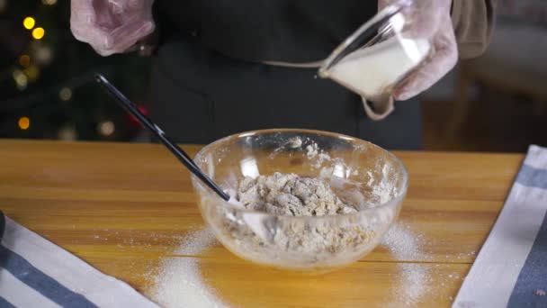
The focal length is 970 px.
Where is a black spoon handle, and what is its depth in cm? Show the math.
Position in the image: (160, 135)
Edge pixels: (95, 75), (228, 199)
Apparent span = √((228 - 95)² + (199 - 75)²) = 182 px
Real span ≈ 18.8 cm
Depth = focal length · real span / apparent span = 970 · 18.8 / 182 = 100.2 cm
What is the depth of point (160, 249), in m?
1.056
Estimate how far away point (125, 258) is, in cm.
103.3
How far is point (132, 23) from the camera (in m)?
1.266
